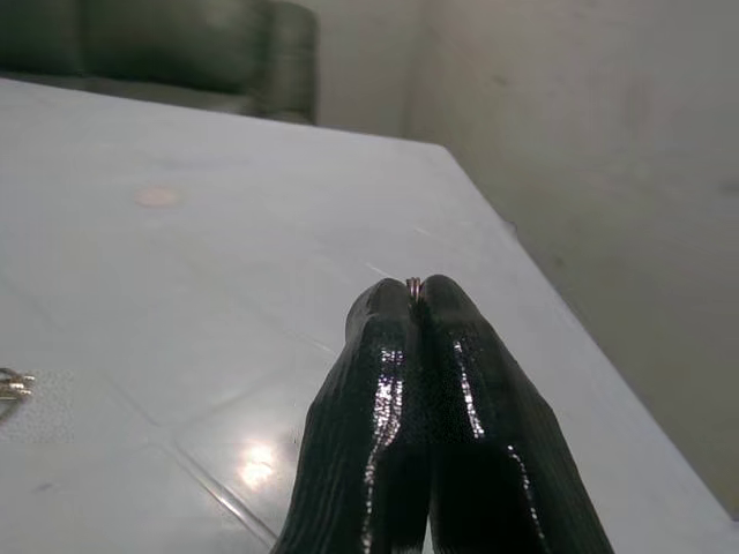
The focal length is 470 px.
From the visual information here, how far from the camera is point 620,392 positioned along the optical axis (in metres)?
0.288

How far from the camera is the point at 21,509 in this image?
18.4 cm

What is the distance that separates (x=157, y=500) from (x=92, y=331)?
0.416 feet

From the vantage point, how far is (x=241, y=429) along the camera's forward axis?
0.228 m

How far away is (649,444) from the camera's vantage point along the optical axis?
0.254m

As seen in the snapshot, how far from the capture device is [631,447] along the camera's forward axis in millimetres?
251

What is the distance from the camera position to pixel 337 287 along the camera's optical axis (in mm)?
349

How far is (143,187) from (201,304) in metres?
0.223

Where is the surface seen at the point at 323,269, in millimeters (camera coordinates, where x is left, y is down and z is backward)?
(34, -2, -370)

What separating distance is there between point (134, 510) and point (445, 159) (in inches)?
28.00

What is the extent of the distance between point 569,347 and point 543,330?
2.2 cm

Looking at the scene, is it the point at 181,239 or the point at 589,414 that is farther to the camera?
the point at 181,239

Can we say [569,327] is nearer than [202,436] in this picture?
No

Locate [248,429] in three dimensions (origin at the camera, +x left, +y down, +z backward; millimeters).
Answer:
(57, 77, -228)

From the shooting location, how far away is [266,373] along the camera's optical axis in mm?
264

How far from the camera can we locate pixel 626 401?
281mm

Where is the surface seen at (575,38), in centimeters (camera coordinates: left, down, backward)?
(-35.2, -39.3, -78.7)

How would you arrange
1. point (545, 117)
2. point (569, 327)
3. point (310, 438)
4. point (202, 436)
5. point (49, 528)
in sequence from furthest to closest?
point (545, 117) > point (569, 327) > point (202, 436) > point (49, 528) > point (310, 438)

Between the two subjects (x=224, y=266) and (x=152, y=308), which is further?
(x=224, y=266)

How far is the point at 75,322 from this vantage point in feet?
0.924

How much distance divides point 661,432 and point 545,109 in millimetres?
666

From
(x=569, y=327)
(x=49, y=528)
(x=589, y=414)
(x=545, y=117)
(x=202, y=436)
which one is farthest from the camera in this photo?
(x=545, y=117)

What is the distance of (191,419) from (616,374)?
25.8 centimetres
